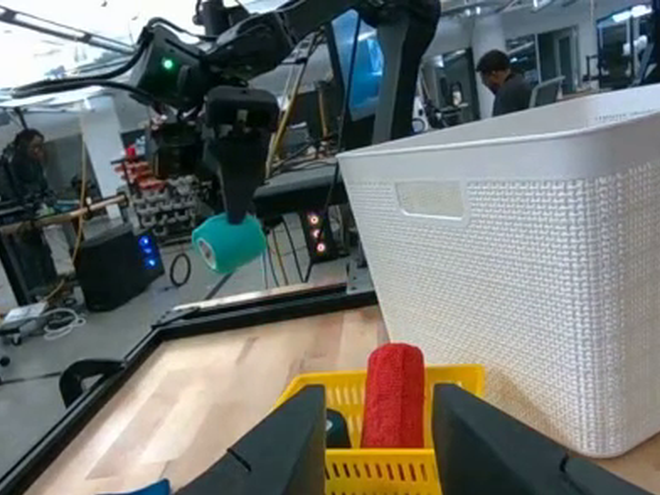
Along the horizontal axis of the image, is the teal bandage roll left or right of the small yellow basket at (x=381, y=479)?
left
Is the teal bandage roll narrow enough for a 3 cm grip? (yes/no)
no
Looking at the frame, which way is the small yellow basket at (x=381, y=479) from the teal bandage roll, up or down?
down
